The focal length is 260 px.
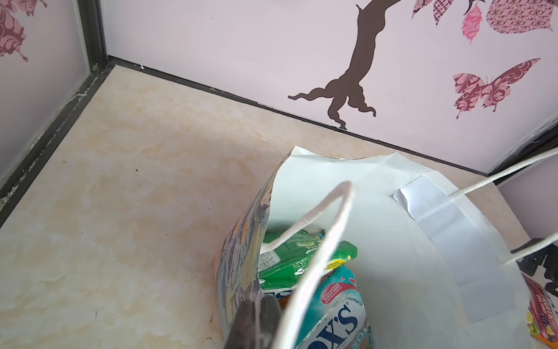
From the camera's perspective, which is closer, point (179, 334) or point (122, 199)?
point (179, 334)

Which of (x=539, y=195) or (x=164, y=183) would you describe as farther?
(x=539, y=195)

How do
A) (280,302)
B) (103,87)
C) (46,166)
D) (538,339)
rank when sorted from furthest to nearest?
(538,339)
(103,87)
(46,166)
(280,302)

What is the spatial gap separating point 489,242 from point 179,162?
0.431 metres

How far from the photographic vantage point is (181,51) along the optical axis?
1.858ft

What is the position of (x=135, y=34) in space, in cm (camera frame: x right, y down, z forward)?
(-31.7, -28.8, 53.1)

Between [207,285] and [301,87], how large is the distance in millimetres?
488

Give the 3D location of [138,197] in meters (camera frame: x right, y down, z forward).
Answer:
(-0.227, 0.035, 0.394)

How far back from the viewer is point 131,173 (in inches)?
16.23

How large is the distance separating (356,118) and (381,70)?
132 millimetres

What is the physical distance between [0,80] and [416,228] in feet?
1.862

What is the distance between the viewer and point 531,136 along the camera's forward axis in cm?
82.7

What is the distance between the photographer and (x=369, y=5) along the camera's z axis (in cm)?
54.0

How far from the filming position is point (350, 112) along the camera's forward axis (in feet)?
2.370

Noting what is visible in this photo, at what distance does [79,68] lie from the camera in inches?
19.97

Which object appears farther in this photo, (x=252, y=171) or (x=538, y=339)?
(x=538, y=339)

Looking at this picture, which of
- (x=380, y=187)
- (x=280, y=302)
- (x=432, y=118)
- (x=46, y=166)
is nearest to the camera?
(x=280, y=302)

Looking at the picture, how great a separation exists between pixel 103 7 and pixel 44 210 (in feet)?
1.323

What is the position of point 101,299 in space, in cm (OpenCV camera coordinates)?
(-22.4, 14.6, 30.6)

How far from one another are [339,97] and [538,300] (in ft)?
1.871

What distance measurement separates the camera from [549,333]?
0.542 m

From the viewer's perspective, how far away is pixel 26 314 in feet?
0.886

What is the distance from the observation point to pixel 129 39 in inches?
21.17
